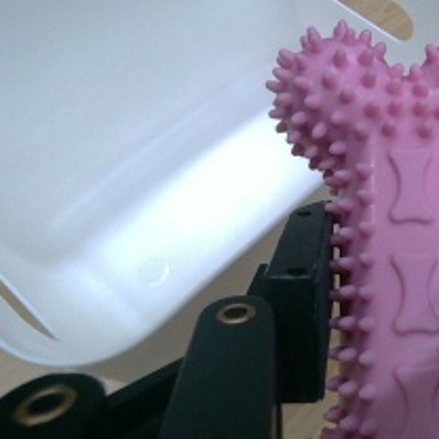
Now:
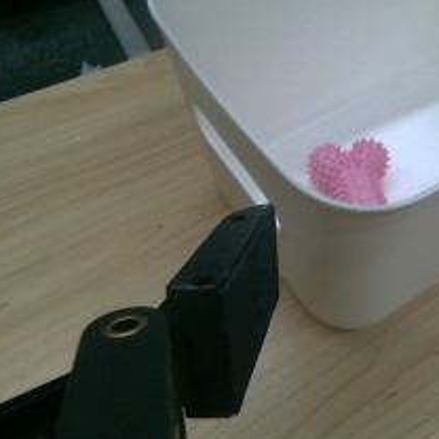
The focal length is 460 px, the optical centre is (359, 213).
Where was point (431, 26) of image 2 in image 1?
[243, 28]
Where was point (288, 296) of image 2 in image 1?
hidden
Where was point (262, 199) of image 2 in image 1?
[36, 307]
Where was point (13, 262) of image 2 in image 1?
out of view
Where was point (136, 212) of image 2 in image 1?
out of view
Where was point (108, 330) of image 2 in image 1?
on the gripper
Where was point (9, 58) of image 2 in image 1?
out of view
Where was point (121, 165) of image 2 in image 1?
out of view
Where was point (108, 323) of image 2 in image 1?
on the gripper
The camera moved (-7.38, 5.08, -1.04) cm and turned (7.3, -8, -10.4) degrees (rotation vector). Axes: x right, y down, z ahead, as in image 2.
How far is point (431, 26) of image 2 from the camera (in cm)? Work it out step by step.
Match in image 1: (243, 28)
Lens distortion: small
With the camera's turn undone = (243, 28) rotated by (-7.3, 8, 10.4) degrees = (340, 85)
Shift in x = 340 - 431 = -91 px
Pixels from centre = 340 - 359 = -19 px
Depth = (focal length * move right - pixels from centre * move ahead) / shift = (460 * (-7.38) - (-19) * (-1.04)) / (-91) = (-3394.8 - 19.76) / (-91) = -3414.56 / (-91) = 37.5 cm
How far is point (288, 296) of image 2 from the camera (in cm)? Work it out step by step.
Match in image 1: hidden, so can't triangulate
Estimated depth ≈ 29.0 cm
